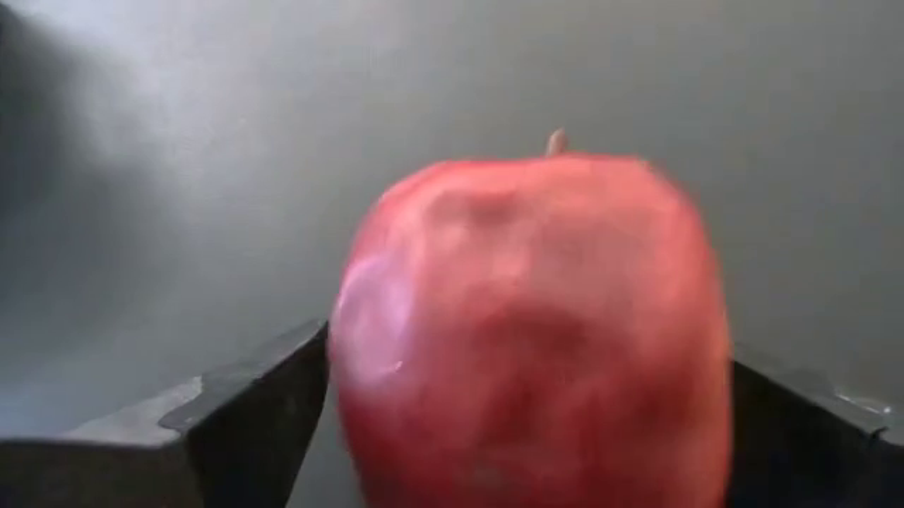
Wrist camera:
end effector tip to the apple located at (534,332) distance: 0.040 metres
